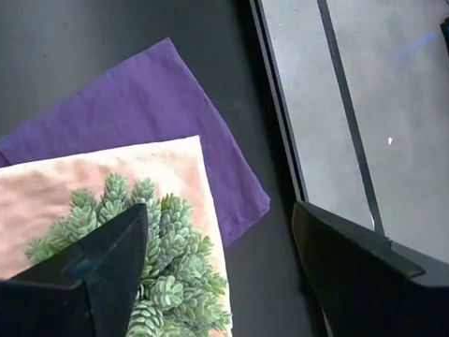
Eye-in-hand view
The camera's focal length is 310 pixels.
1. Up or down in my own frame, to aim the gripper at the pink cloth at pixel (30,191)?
Down
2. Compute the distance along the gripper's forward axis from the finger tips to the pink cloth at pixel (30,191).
15.3 cm
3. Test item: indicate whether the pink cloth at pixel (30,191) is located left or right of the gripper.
Left
